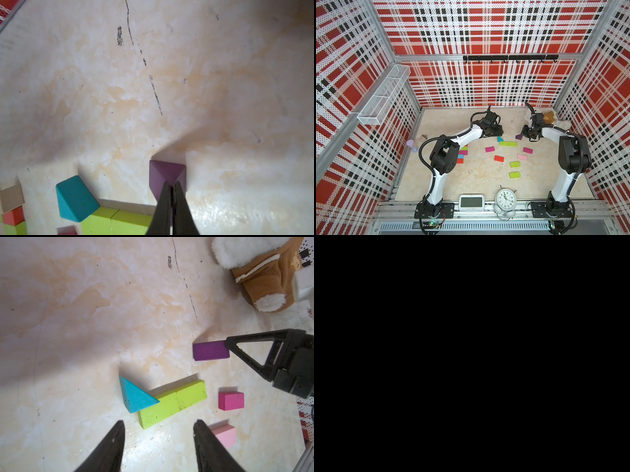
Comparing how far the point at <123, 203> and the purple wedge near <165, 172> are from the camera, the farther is the point at <123, 203>.
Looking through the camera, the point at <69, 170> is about 22.4 cm away.
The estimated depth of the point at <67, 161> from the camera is 22.6 cm.
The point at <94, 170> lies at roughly 19.7 cm from the camera.
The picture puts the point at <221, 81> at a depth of 11.3 cm.
